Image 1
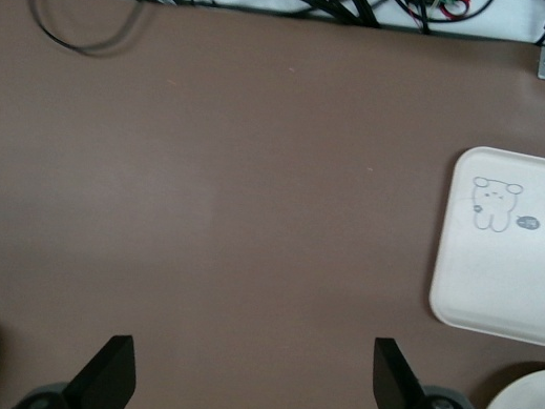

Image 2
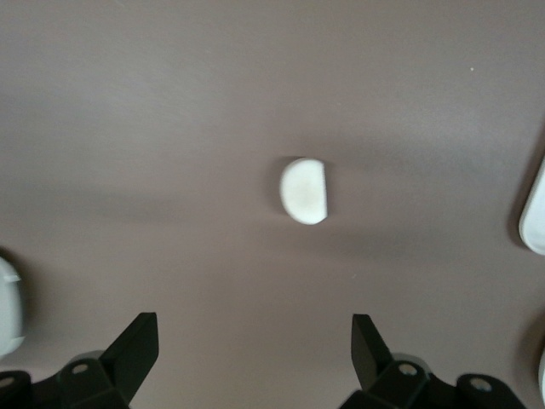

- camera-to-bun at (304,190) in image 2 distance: 0.315 meters
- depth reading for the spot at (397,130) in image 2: 0.337 meters
